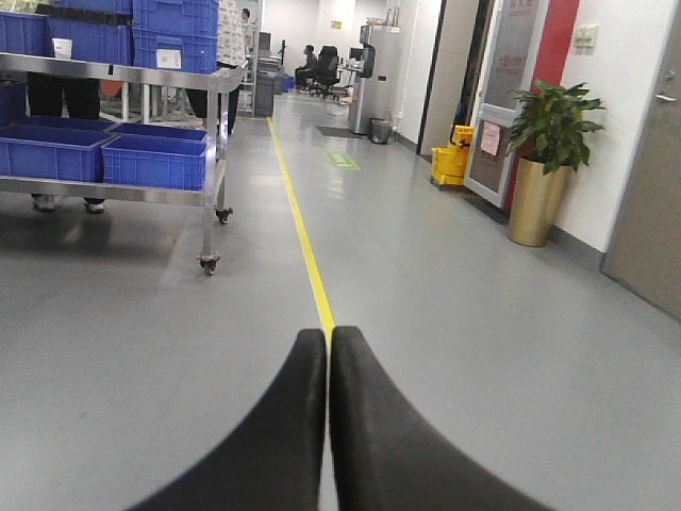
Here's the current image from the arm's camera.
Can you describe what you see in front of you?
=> I see a long indoor space with a smooth grey floor and a yellow line running down it, a wheeled rack of blue containers on the left, a potted plant on the right, and people in the background.
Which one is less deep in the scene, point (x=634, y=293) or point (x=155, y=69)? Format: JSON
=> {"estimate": "point (x=155, y=69)"}
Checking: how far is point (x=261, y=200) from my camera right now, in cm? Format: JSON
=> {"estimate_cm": 360}
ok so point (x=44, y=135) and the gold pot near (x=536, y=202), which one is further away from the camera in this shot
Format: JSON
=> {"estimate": "gold pot near (x=536, y=202)"}
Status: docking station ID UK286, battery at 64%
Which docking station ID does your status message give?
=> UK286
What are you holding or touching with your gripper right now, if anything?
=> Nothing that I can see
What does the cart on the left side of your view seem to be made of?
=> It looks like it is made of metal.
